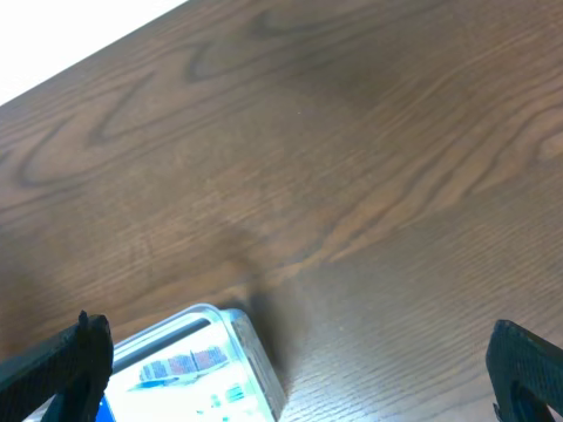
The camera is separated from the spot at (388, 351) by 35 centimeters.
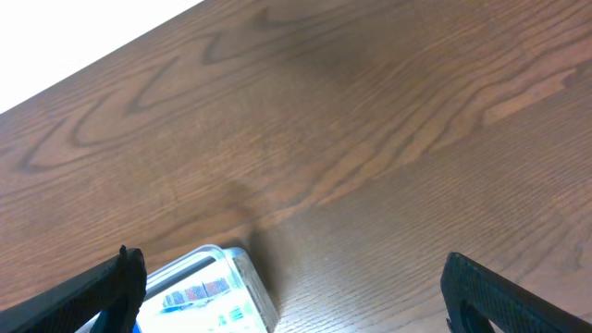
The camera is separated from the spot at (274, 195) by 39 centimeters.
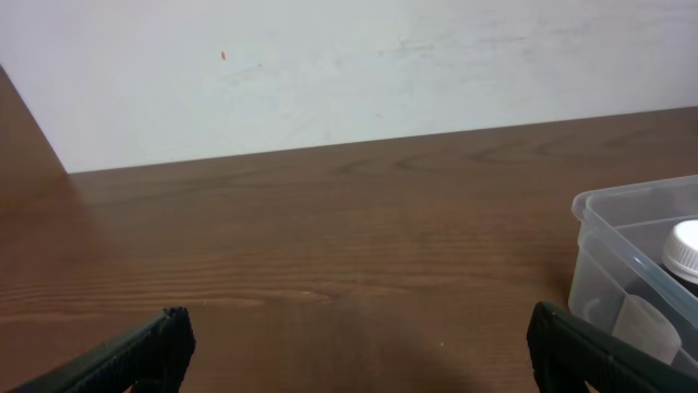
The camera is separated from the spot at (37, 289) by 39 centimeters.
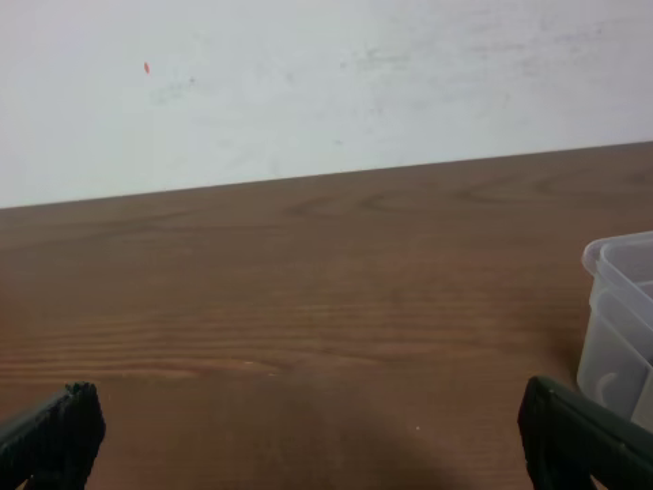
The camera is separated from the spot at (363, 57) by 55 centimeters.
